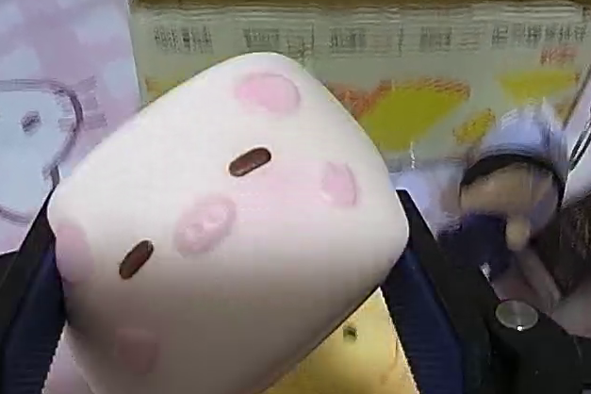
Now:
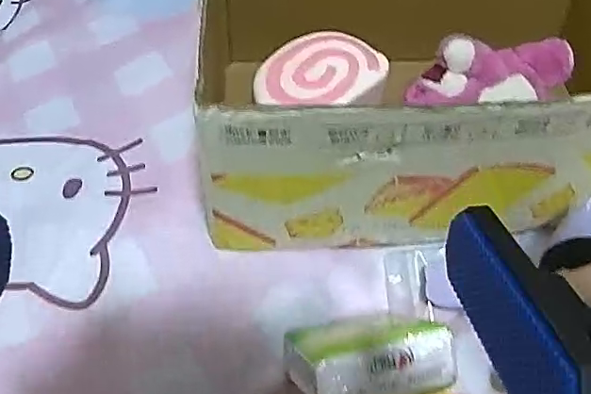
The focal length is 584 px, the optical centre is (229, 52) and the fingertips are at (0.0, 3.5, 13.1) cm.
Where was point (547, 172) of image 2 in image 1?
[461, 92]
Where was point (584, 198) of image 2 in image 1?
[501, 118]
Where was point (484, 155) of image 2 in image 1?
[396, 70]
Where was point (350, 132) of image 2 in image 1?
[262, 35]
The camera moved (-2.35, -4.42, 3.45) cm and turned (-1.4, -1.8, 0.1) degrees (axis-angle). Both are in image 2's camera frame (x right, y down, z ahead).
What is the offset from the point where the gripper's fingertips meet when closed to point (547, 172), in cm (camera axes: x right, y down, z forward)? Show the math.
Same point in image 1: (461, 92)
Lens distortion: too large to triangulate
Depth by eye ≈ 23.9 cm
Right of the camera ≈ 14.8 cm
Down from the camera ≈ 5.6 cm
Offset = (right, down, depth) − fingertips = (14.8, 5.6, 23.9) − (0.0, 3.5, 13.1) = (14.8, 2.1, 10.8) cm
Between the fingers? no
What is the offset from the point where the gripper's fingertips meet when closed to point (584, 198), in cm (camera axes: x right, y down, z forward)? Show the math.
Same point in image 1: (501, 118)
Lens distortion: too large to triangulate
Depth by eye ≈ 25.8 cm
Right of the camera ≈ 18.6 cm
Down from the camera ≈ 7.7 cm
Offset = (right, down, depth) − fingertips = (18.6, 7.7, 25.8) − (0.0, 3.5, 13.1) = (18.6, 4.2, 12.7) cm
Between the fingers? no
